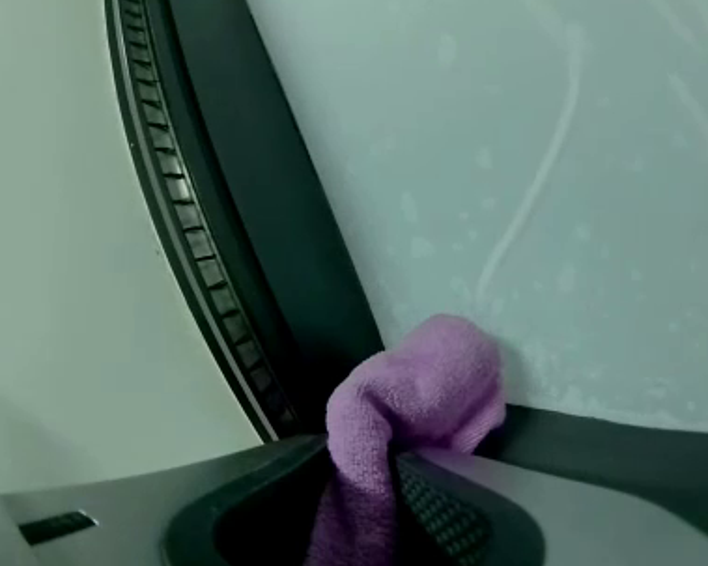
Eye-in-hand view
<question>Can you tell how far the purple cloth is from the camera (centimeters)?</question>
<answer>8.6</answer>
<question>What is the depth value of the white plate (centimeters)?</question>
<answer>Not in the image</answer>
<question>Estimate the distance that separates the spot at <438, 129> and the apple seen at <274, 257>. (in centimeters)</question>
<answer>No apple in this image</answer>
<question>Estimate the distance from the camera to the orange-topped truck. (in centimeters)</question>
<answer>Orange-topped truck not found</answer>
